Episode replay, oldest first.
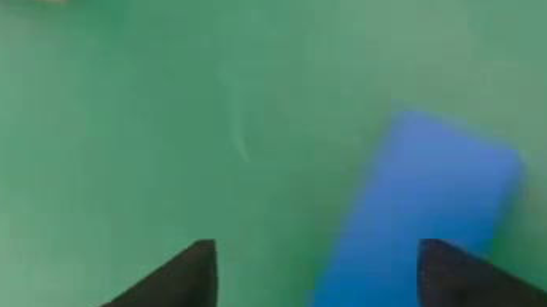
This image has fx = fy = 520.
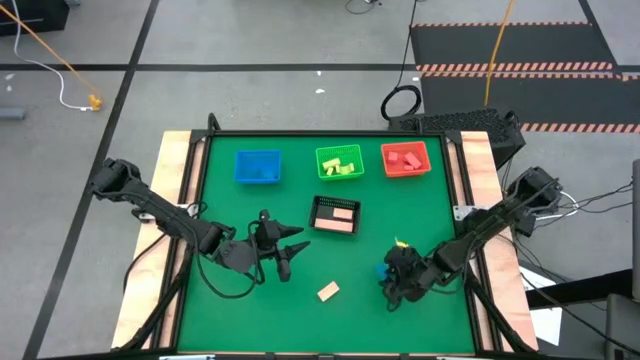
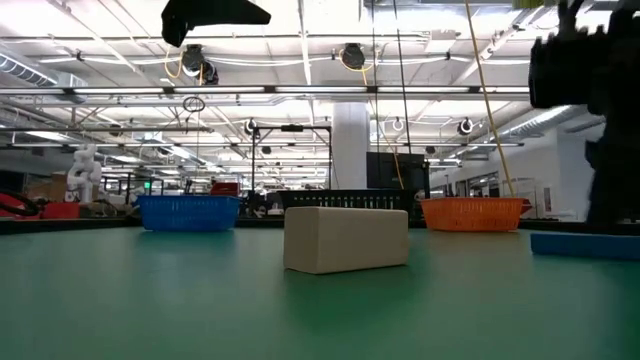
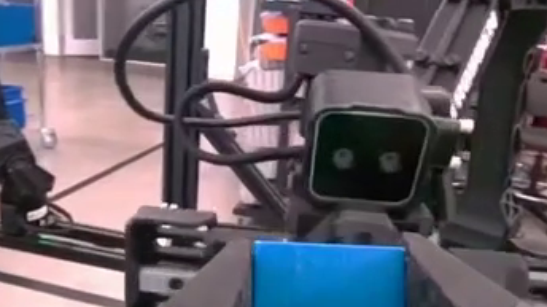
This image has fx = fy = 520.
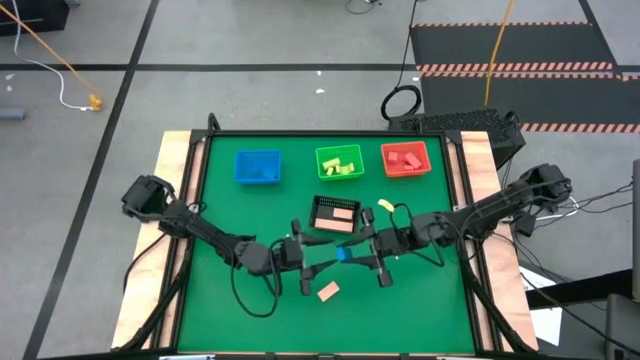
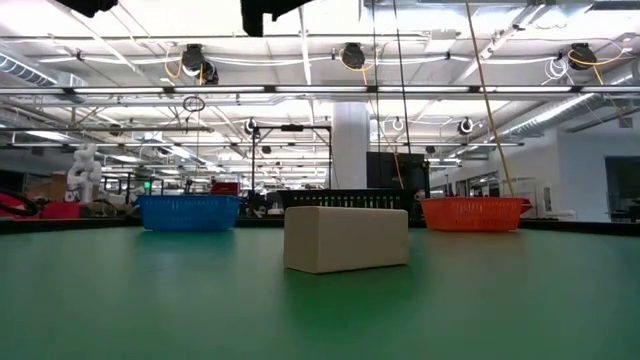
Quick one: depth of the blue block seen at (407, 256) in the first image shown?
Looking through the camera, the blue block seen at (407, 256) in the first image shown is about 11.5 centimetres away.
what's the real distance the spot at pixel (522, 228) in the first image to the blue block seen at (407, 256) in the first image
The distance of the spot at pixel (522, 228) in the first image from the blue block seen at (407, 256) in the first image is about 2.8 centimetres.
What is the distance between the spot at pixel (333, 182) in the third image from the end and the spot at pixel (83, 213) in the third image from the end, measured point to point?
Taking depth into account, the spot at pixel (333, 182) in the third image from the end and the spot at pixel (83, 213) in the third image from the end are 295.9 centimetres apart.
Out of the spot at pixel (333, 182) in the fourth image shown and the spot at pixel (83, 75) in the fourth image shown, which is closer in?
Between the spot at pixel (333, 182) in the fourth image shown and the spot at pixel (83, 75) in the fourth image shown, the lens is nearest to the spot at pixel (333, 182) in the fourth image shown.
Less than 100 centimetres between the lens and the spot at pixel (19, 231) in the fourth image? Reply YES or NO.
YES
